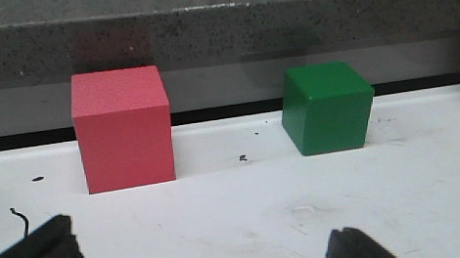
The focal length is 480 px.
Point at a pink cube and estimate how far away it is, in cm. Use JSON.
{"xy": [120, 106], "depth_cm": 29.9}
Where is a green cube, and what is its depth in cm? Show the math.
Location: (327, 98)
Endpoints: (283, 113), (371, 102)
Apparent span = sqrt((371 - 283)^2 + (113 - 102)^2) = 89 px
True span: about 6.7 cm
Depth = focal length * true span / apparent span = 480 * 6.7 / 89 = 36.1 cm
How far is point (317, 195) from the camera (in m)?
0.316
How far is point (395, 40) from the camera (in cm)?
39.8
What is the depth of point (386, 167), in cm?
34.0
